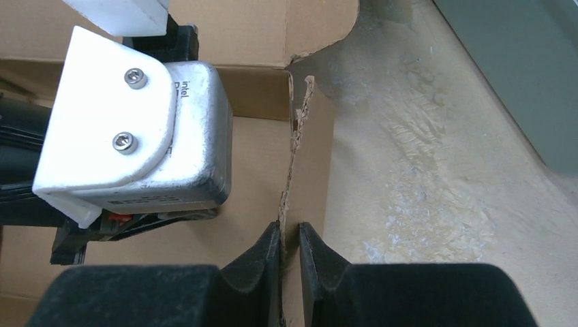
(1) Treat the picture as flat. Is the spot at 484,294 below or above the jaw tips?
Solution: The spot at 484,294 appears below the jaw tips in the picture.
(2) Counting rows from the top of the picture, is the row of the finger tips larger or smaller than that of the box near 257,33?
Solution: The row number is larger for the finger tips.
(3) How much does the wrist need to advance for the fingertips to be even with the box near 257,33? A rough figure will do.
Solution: About 12 centimetres, forward only.
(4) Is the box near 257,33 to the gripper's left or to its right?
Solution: I'd say left.
